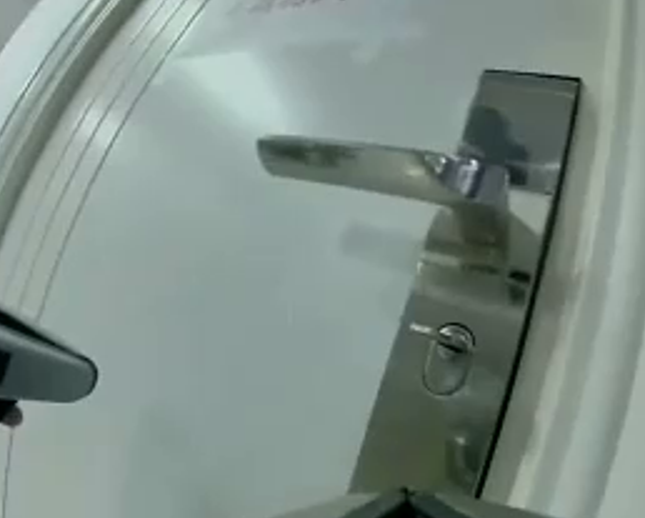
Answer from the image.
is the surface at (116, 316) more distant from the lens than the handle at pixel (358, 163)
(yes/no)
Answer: yes
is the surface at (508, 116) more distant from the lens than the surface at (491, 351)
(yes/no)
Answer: yes
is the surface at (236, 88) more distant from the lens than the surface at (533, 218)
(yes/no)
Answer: yes
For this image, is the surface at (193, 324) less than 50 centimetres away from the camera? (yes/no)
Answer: yes
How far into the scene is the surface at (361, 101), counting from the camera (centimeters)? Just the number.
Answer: 29.7
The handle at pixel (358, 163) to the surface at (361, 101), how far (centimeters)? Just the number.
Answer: 14.0
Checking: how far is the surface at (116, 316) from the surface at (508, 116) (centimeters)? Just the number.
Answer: 36.6
